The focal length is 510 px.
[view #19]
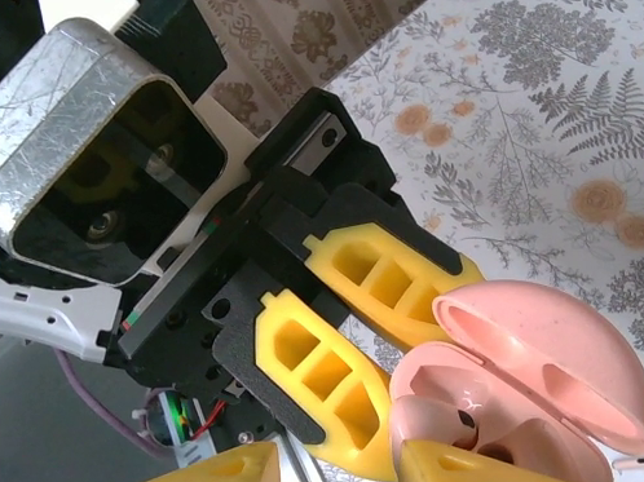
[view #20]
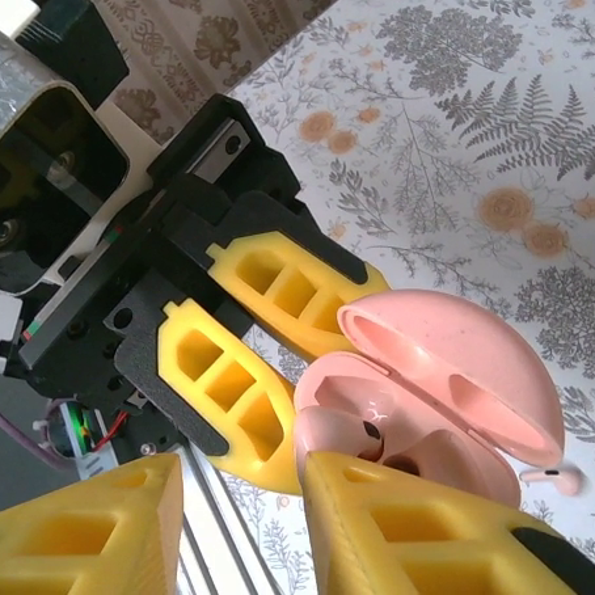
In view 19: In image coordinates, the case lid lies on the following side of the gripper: right.
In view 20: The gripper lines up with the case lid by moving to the right.
